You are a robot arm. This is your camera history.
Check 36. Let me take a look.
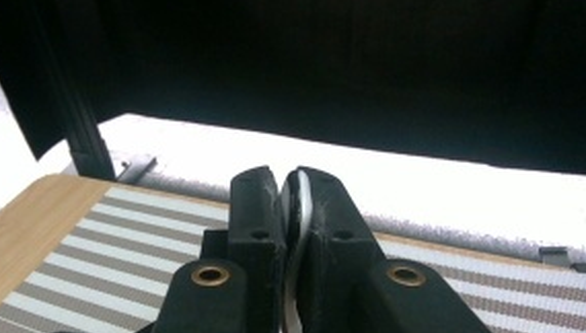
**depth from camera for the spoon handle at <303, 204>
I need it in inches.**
3.7 inches.

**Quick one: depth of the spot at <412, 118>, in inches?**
47.4 inches.

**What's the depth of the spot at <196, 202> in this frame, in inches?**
16.1 inches.

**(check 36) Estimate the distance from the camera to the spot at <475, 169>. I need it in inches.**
54.0 inches.

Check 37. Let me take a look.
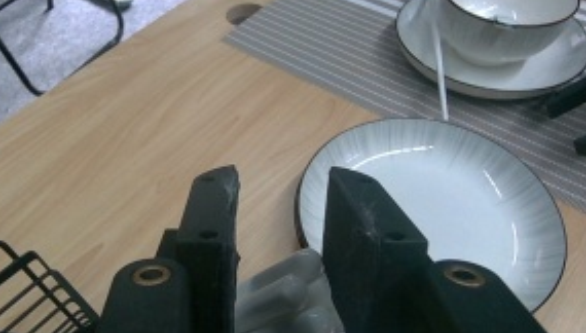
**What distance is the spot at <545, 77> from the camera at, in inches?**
18.1 inches.

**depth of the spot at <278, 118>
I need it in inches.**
17.1 inches.

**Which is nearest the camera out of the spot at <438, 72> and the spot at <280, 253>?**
The spot at <280, 253>.

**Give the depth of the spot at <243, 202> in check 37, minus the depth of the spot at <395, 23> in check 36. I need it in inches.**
-27.2 inches.

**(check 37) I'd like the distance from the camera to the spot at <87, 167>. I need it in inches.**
15.3 inches.

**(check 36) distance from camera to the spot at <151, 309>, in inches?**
12.3 inches.

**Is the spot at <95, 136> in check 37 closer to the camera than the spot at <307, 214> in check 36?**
Nope.

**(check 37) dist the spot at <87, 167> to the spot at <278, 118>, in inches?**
7.3 inches.

